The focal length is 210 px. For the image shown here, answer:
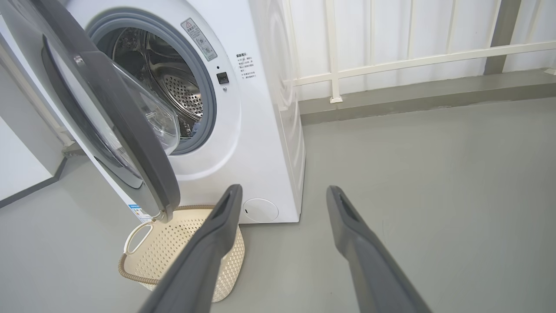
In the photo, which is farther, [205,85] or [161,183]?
[205,85]

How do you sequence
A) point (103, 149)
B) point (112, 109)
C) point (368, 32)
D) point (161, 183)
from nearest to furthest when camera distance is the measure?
point (112, 109) → point (161, 183) → point (103, 149) → point (368, 32)

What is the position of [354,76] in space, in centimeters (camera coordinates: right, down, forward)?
(40.6, -41.4, 111.3)

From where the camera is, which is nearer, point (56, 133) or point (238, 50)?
point (238, 50)

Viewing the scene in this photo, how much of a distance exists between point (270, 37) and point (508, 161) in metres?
0.844

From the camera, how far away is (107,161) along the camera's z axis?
54.2 cm

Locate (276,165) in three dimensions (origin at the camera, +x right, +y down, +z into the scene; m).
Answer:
(-0.002, 0.025, 0.517)

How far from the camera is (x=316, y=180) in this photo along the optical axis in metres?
0.799

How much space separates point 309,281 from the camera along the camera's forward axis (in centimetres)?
48.8

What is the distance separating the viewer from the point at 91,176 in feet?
4.050

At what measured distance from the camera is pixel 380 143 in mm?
930

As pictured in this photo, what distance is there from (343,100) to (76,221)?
4.619ft

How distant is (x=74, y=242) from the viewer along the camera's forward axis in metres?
0.787

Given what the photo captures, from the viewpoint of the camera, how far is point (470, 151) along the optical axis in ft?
2.438

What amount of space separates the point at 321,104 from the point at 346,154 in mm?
381

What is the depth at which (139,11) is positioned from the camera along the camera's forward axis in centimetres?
38.6

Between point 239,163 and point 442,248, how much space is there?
0.519 meters
